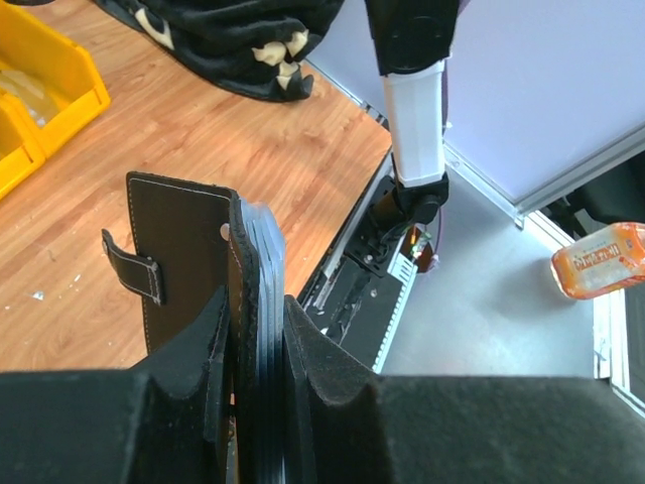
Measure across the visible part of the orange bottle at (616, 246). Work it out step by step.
True size ≈ 10.6 cm
Endpoints: (610, 225), (629, 285)
Size in the image = √((629 − 610)² + (285 − 225)²) = 63 px
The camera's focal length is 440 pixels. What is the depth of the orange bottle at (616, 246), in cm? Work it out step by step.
Distance from the camera = focal length × true size ÷ size in the image = 440 × 10.6 ÷ 63 = 74.0 cm
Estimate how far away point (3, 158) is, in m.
0.476
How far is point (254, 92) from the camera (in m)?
0.694
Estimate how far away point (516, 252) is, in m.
0.815
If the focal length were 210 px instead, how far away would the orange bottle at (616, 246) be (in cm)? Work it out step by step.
Distance from the camera = focal length × true size ÷ size in the image = 210 × 10.6 ÷ 63 = 35.3 cm
